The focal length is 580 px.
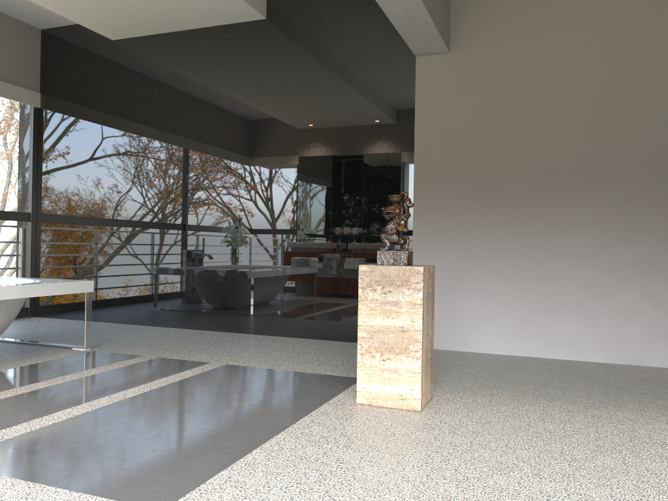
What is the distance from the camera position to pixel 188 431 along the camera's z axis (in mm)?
2418

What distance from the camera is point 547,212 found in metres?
4.24

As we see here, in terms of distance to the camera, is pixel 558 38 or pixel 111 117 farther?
pixel 111 117

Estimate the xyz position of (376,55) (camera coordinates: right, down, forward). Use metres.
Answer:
(0.34, -1.55, 4.73)

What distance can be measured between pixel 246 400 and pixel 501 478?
4.55 ft

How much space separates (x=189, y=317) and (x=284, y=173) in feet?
5.28

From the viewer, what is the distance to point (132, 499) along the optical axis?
1.77m

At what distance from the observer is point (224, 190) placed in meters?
5.23

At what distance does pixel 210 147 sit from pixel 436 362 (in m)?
2.82

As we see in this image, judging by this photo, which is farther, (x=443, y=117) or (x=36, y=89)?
(x=36, y=89)

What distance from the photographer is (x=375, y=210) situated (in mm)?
4714

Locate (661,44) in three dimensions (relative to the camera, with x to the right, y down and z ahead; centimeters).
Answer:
(226, -138, 399)

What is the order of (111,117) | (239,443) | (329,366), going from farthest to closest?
1. (111,117)
2. (329,366)
3. (239,443)

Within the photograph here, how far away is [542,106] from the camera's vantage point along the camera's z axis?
4264 mm

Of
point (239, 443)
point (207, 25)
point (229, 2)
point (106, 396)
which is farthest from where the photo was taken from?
point (207, 25)

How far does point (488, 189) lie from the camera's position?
4.40 meters

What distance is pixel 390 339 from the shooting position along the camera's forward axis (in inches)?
111

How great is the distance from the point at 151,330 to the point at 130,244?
916 mm

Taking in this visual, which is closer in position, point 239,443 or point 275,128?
point 239,443

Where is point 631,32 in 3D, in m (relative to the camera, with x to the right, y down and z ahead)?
(2.09, -1.49, 4.06)

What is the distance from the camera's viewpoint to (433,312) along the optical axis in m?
3.02

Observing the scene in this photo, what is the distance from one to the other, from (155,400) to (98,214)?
3.38 meters

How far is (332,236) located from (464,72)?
65.6 inches
